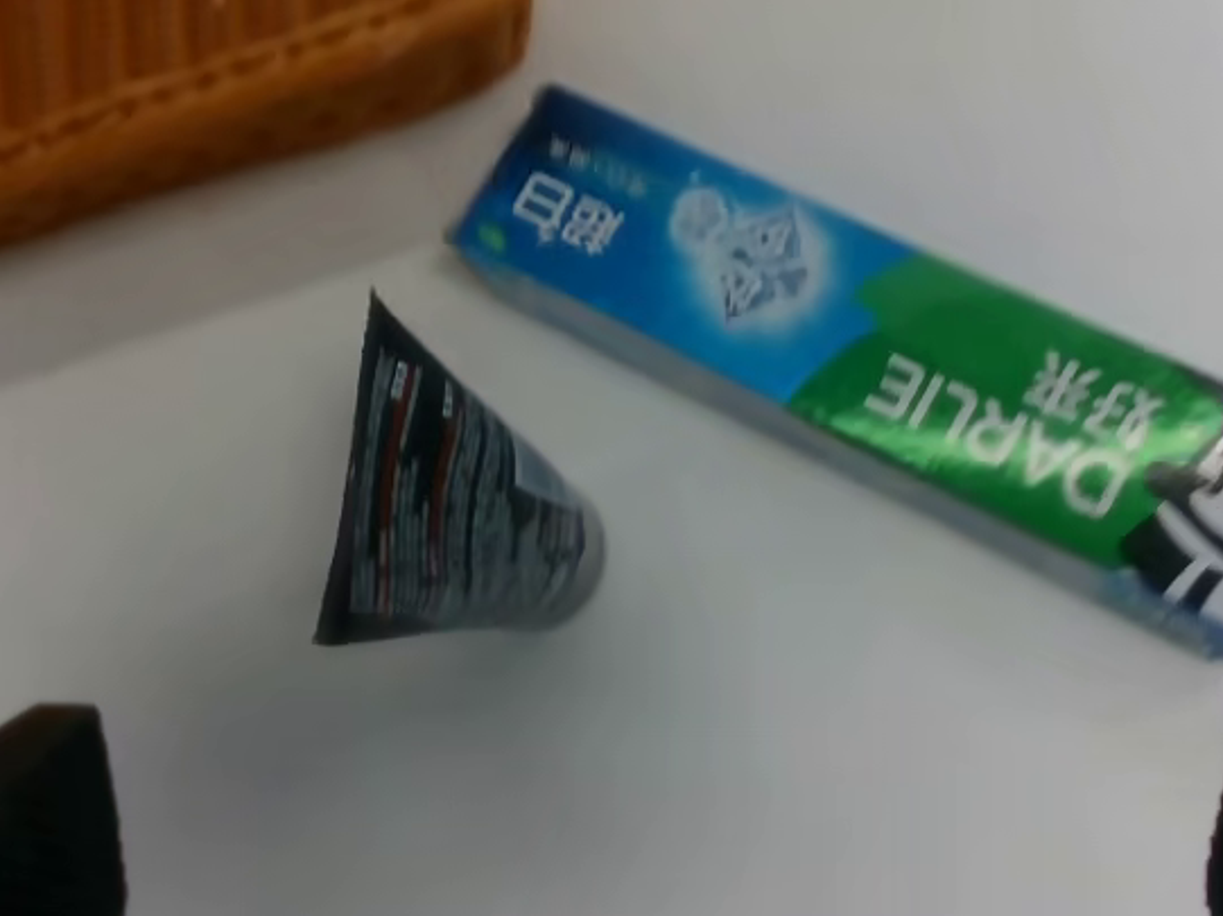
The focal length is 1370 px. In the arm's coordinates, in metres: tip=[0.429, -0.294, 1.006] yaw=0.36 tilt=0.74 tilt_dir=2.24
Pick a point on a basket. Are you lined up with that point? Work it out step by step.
Basket: pixel (107, 64)
Where the gripper would land if lowered straight down: (889, 860)
Gap right in the picture ~ -0.240 m
Gap up in the picture ~ 0.259 m
Picture right, in the arm's axes = (cos(yaw), sin(yaw)) = (cos(0.36), sin(0.36)) = (0.936, 0.352)
Picture up, in the arm's axes = (-sin(yaw), cos(yaw)) = (-0.352, 0.936)
Move = gap right * picture right + gap up * picture up = -0.240 * (0.936, 0.352) + 0.259 * (-0.352, 0.936) = (-0.316, 0.158) m
New position = tip + move = (0.429, -0.294) + (-0.316, 0.158) = (0.113, -0.136) m
Distance to move = sqrt((-0.316)**2 + 0.158**2) = 0.353 m
Lined up (within 0.02 m)? 0.353 >= 0.02, so no
